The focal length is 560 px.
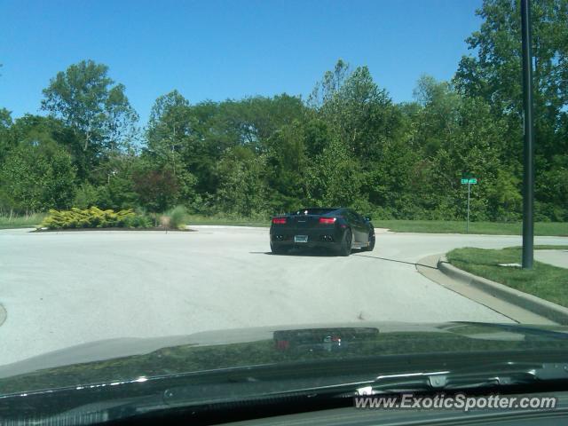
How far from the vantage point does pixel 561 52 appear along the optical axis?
4966 centimetres

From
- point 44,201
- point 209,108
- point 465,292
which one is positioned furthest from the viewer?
point 209,108

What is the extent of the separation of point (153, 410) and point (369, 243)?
52.0ft

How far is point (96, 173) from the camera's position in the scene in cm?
6694

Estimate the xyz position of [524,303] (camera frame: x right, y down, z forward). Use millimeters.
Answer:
(3671, 1373, 8492)

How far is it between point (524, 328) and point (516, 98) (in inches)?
2136

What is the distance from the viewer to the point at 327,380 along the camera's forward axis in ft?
9.14

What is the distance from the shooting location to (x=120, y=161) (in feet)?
204

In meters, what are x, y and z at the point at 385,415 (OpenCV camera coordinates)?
(0.48, 0.95, 2.62)

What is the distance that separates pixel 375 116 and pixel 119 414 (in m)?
51.5

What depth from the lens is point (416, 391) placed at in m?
2.83

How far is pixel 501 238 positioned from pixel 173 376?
82.8 ft

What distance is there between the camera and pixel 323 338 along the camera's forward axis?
13.3 feet

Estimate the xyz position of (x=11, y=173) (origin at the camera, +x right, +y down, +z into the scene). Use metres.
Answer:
(-23.08, -3.35, 47.28)

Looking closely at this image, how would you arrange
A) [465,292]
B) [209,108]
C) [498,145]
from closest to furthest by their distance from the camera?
1. [465,292]
2. [498,145]
3. [209,108]

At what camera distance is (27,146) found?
61125 mm

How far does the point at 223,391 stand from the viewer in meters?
2.69

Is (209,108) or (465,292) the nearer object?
(465,292)

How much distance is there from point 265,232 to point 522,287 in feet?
66.0

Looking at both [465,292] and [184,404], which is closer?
[184,404]

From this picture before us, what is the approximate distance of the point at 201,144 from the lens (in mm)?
63844

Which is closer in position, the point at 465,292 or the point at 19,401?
the point at 19,401

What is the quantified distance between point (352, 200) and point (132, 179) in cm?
1637
